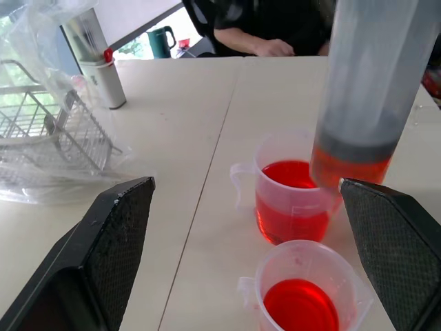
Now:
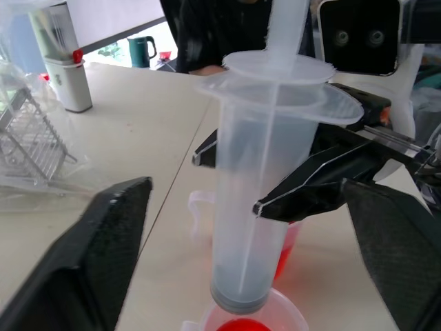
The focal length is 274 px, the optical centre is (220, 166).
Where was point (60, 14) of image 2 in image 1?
[89, 18]
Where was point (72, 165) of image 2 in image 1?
[119, 156]
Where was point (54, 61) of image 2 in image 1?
[88, 63]
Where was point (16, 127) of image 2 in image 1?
[70, 125]
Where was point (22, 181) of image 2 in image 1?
[81, 173]
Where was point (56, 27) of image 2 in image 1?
[86, 31]
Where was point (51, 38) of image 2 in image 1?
[83, 43]
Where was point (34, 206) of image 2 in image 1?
[92, 195]
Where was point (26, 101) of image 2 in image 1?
[74, 102]
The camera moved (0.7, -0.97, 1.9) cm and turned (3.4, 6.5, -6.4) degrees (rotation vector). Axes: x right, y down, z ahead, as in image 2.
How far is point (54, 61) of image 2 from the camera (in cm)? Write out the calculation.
Match in image 1: (88, 63)
Lens distortion: small
Without the rotation = (88, 63) rotated by (-3.4, -6.5, 6.4) degrees = (63, 59)
Disparity in x = 63 - 54 = 9 px, too small to triangulate
Depth ~ 48.2 cm
